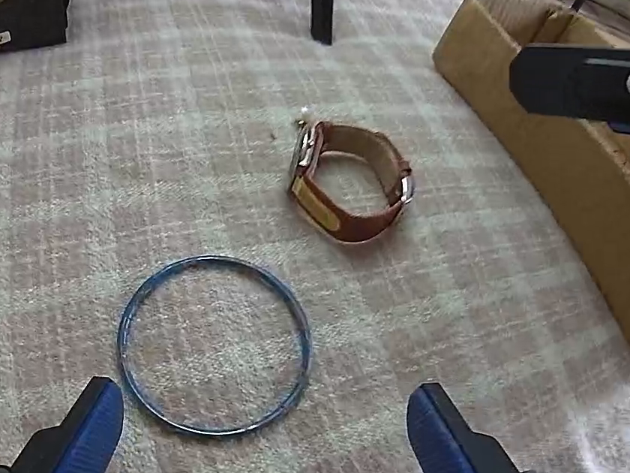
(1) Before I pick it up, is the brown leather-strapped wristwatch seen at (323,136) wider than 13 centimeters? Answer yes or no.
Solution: no
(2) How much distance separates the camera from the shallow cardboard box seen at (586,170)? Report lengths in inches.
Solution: Roughly 7.9 inches.
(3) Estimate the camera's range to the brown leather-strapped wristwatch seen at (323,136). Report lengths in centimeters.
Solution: I'd say 21.1 centimeters.
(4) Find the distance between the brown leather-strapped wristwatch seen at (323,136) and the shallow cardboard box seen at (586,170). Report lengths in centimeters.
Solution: Estimated: 14.6 centimeters.
